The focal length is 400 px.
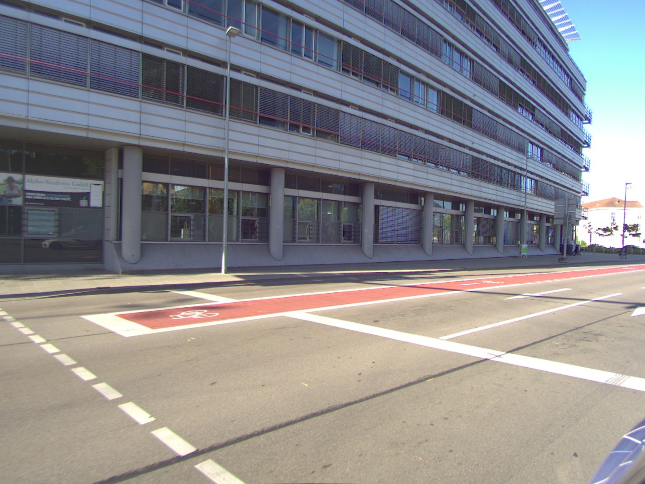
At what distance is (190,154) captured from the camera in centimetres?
1539

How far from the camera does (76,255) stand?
14.1 metres

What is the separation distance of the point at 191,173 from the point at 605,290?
1509 centimetres

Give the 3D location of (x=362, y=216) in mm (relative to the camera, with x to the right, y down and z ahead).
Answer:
(2163, -1334, 21843)

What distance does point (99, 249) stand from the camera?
47.5ft

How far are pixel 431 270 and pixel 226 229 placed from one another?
10438 millimetres

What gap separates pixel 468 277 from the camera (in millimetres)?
17146

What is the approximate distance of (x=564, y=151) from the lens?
45087mm

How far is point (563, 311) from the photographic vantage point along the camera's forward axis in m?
8.83

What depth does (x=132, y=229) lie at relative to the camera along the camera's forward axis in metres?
13.6

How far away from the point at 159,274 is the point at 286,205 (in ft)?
23.3

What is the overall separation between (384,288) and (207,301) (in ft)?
18.0

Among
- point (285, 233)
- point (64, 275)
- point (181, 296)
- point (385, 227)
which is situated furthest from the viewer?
point (385, 227)

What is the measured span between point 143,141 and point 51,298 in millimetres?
6099

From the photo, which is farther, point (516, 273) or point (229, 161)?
point (516, 273)

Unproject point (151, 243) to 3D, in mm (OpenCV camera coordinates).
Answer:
(-6303, 61, 14613)

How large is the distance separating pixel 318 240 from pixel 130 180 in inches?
363

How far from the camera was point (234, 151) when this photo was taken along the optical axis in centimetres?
1554

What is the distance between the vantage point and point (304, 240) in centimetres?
1941

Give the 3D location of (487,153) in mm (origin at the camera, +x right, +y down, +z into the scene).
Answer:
(12537, -6487, 30497)

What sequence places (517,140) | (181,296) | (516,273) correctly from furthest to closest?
(517,140) → (516,273) → (181,296)

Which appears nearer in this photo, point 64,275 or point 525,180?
point 64,275

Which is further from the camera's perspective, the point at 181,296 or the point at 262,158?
the point at 262,158
